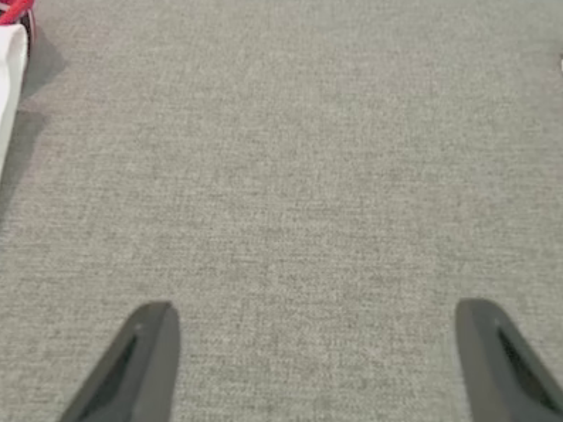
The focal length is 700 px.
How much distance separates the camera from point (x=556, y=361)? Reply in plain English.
The range from the camera to point (x=556, y=361) is 163 millimetres.
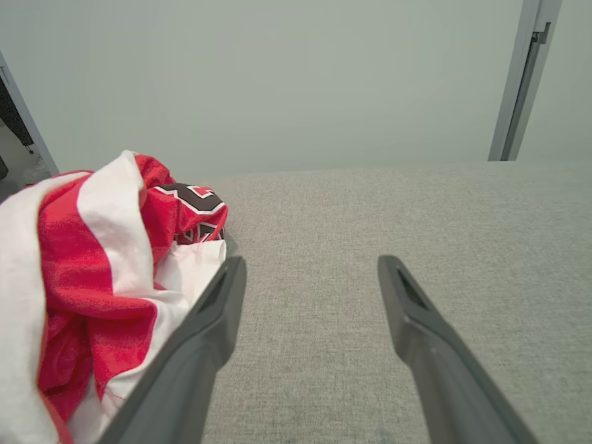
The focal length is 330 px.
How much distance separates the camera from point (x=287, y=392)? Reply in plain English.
The range from the camera to point (x=287, y=392) is 174 millimetres.
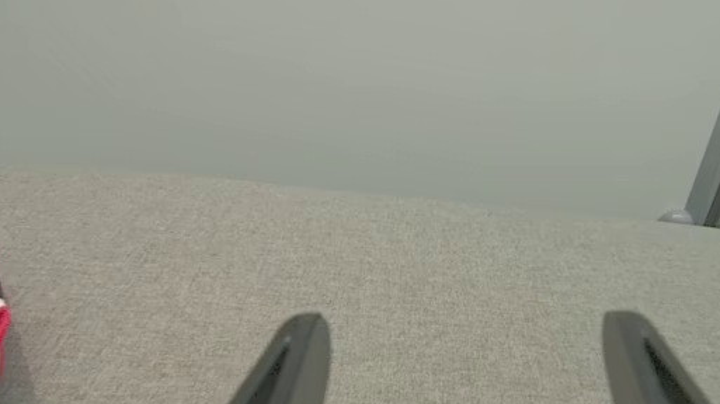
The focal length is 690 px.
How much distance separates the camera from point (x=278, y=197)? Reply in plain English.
The range from the camera to point (x=278, y=197) is 398 millimetres.
